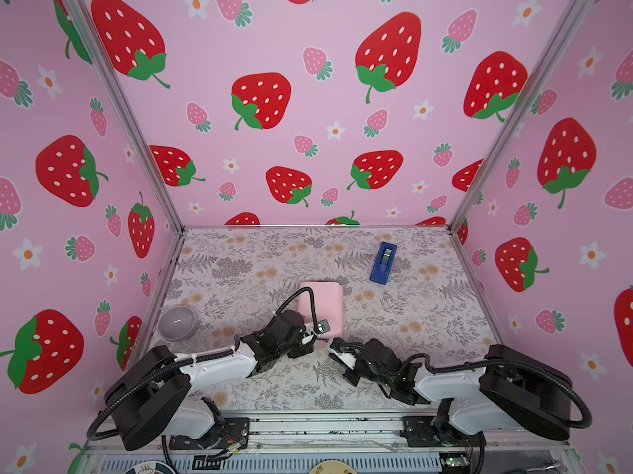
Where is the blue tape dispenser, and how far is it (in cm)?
(383, 264), 104.8 cm
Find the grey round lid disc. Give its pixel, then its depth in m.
(175, 323), 0.934 m
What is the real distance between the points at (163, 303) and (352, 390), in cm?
69.3
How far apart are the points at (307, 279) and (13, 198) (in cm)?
79.9
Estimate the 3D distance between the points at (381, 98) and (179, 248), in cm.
92.2
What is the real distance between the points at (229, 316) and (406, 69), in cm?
92.6
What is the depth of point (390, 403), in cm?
80.6
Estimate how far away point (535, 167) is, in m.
0.837
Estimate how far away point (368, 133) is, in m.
0.970
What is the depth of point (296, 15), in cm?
72.6
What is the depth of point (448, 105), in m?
0.904
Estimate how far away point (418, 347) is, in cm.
90.6
